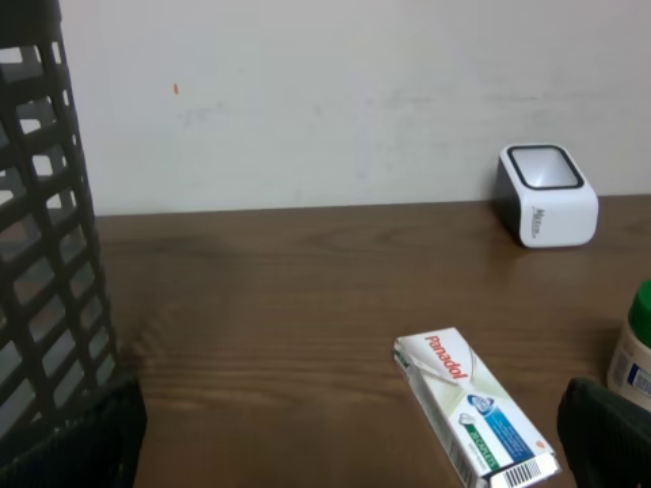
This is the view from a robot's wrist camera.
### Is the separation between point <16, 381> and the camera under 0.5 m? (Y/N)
Y

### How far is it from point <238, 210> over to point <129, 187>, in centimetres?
15 cm

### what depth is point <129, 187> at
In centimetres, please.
64 cm

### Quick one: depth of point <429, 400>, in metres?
0.29 m

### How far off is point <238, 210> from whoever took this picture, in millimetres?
638 mm

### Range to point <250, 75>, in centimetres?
56 cm

